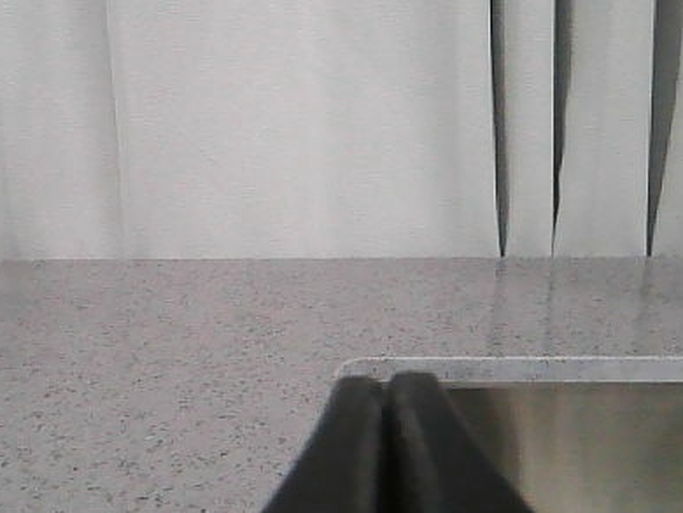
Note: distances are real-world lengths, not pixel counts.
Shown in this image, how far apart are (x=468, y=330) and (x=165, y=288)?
202mm

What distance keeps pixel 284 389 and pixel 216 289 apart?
0.148 m

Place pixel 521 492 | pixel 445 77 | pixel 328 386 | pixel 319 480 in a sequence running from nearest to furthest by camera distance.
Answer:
pixel 319 480 → pixel 521 492 → pixel 328 386 → pixel 445 77

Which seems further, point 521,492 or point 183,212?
point 183,212

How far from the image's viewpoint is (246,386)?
1.471 ft

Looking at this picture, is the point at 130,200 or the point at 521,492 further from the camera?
the point at 130,200

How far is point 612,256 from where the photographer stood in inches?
24.88

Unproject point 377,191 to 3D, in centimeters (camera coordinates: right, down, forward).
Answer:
(2.6, -4.7, 62.3)

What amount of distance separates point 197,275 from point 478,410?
0.230 meters

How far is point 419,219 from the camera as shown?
2.060ft

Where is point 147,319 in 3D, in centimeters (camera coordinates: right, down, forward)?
(-11.7, 3.8, 52.8)

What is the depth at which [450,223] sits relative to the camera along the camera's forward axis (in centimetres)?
62.8

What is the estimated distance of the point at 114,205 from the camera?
621 millimetres

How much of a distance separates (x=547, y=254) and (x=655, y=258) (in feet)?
0.248

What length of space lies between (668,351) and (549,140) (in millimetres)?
183

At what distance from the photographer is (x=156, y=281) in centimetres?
58.9

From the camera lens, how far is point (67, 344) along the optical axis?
495 millimetres

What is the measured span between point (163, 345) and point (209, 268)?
0.411 feet

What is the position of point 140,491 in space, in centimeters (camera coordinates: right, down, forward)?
(-8.2, 9.6, 36.2)

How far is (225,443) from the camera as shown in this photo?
0.396 meters

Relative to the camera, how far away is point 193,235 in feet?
2.058

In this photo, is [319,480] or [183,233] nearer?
[319,480]

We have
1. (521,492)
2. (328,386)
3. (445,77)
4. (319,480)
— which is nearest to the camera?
(319,480)
